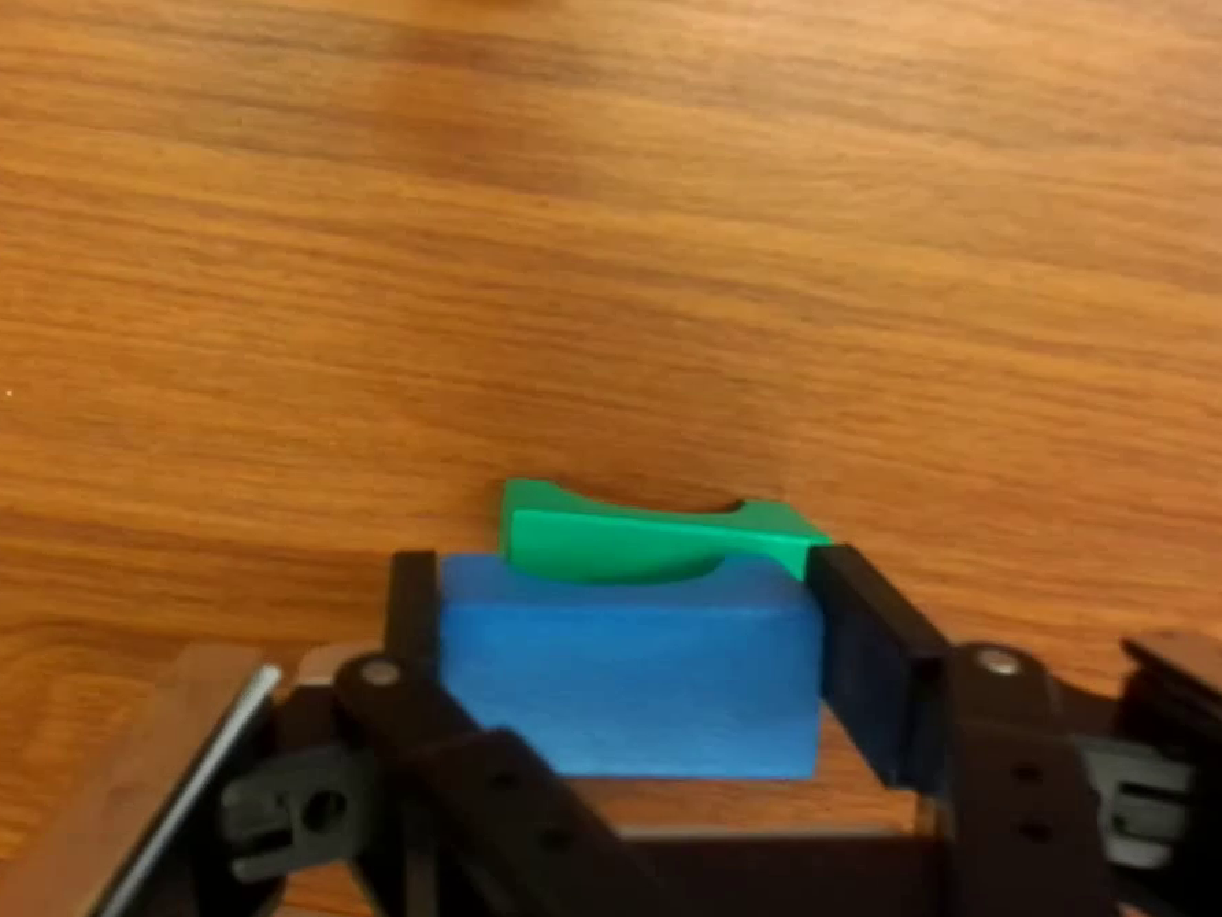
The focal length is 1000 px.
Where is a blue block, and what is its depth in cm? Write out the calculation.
Pixel: (654, 680)
Edge pixels: (631, 585), (631, 776)
Span in pixels = 776 − 585 = 191 px
True span ≈ 3.0 cm
Distance = focal length × true span / span in pixels = 1000 × 3.0 / 191 = 15.7 cm
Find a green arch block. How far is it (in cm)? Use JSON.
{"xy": [574, 539], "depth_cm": 18.8}
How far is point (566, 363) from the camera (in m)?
0.220
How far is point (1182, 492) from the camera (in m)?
0.225
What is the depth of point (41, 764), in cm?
24.6
